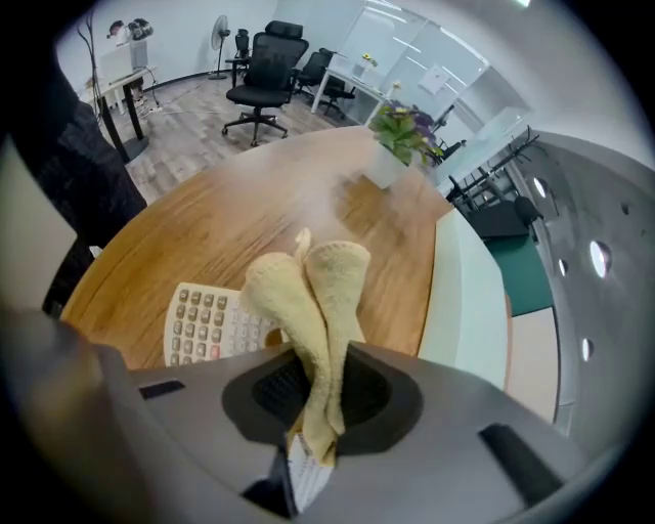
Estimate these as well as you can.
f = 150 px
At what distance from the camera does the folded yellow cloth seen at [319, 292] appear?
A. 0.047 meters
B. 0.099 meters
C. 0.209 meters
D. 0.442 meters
B
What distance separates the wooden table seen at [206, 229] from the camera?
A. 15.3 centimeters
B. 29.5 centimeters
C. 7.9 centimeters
A
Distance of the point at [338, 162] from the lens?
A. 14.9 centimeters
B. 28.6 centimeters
B
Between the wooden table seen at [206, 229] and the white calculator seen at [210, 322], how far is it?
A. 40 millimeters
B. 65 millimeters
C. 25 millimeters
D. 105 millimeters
D
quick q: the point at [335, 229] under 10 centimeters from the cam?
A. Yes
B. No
B
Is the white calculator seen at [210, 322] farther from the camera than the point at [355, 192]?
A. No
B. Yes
A
